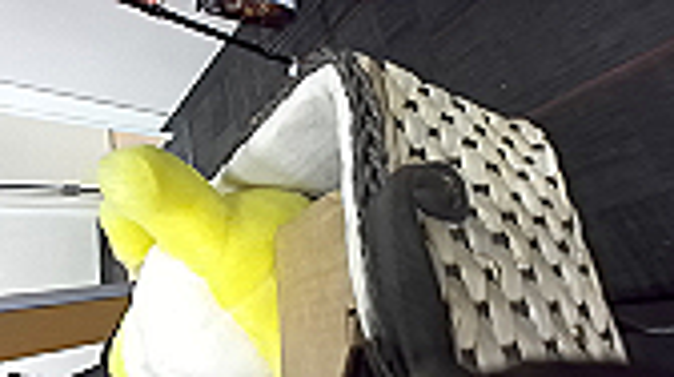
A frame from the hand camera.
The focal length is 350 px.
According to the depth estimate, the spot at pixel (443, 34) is 0.893 m from the camera.
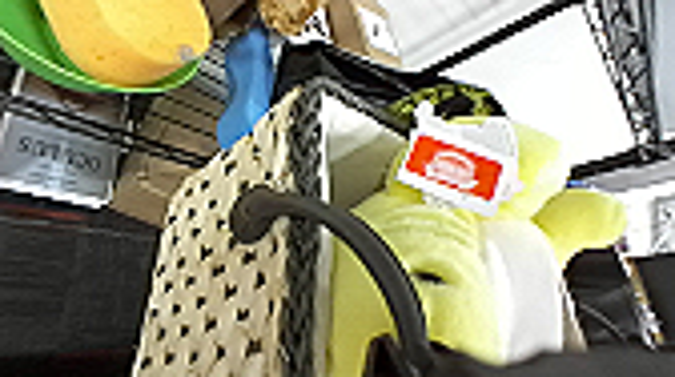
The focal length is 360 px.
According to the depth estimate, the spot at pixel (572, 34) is 1.435 m from the camera.
